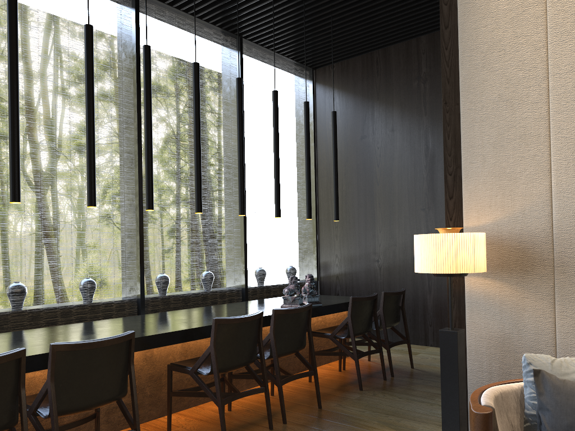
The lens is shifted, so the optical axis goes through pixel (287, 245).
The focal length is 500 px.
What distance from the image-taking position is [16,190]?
3039 millimetres

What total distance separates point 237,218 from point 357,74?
8.78ft

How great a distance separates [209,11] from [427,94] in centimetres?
281

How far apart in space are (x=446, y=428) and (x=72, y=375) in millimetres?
1982

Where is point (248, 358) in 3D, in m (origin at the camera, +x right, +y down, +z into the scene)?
(-0.27, 0.80, 3.48)

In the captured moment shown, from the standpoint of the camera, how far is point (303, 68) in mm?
7334

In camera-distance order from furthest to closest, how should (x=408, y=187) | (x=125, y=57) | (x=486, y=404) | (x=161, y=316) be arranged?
1. (x=408, y=187)
2. (x=125, y=57)
3. (x=161, y=316)
4. (x=486, y=404)

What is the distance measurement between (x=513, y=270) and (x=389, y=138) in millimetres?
4146

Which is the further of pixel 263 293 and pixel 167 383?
pixel 263 293

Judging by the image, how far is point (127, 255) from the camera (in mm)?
5007

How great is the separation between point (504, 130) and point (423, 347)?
3.98 m

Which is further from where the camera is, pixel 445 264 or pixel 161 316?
pixel 161 316

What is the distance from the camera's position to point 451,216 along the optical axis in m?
2.98

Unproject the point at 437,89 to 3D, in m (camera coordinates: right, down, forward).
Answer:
(1.86, -1.93, 6.18)

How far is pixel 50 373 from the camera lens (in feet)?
7.87

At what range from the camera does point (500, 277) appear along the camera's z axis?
9.22 ft

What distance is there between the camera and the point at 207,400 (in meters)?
4.13

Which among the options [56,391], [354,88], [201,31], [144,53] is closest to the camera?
[56,391]

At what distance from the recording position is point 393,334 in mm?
6585

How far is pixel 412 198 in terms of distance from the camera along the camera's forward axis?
6399mm

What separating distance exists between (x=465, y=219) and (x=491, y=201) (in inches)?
7.0

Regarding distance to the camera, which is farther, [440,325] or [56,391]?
[440,325]

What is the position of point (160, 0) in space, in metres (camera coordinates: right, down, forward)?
(-1.35, -2.60, 5.29)
